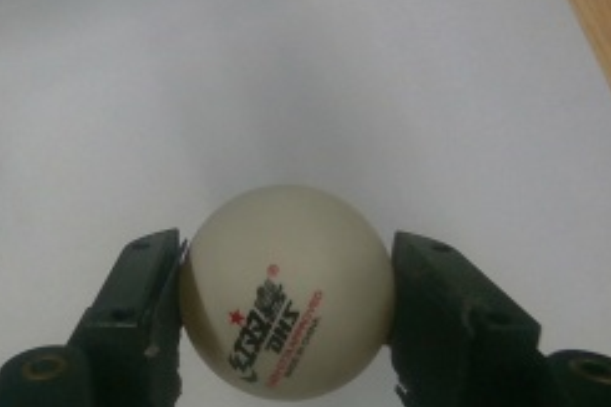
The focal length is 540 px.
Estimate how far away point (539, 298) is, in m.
0.315
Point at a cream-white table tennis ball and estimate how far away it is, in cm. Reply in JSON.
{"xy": [288, 268], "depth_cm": 8.7}
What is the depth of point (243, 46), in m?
0.304
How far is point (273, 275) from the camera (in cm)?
8.7
